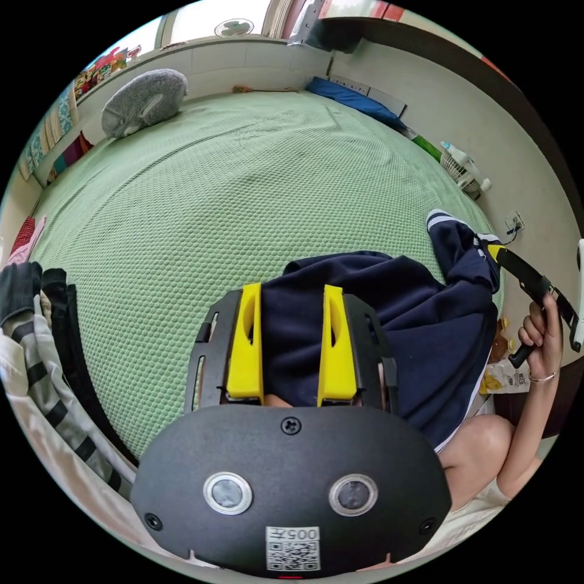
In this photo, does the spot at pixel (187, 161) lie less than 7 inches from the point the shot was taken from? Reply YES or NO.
NO
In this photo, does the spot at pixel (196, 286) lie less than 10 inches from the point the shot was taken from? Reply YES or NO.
YES
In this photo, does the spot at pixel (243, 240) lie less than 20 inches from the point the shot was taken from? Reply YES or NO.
YES
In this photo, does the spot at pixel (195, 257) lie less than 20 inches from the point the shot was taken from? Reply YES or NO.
YES
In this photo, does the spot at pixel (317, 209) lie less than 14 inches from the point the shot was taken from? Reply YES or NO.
YES
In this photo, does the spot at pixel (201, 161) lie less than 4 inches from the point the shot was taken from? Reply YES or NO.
NO
